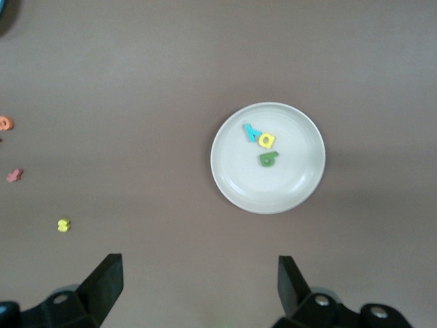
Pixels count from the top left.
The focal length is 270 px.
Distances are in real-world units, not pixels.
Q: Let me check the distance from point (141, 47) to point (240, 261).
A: 444 mm
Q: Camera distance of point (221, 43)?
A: 440 mm
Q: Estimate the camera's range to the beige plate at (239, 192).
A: 492 mm
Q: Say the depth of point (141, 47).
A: 449 mm
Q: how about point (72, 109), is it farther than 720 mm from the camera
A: nope
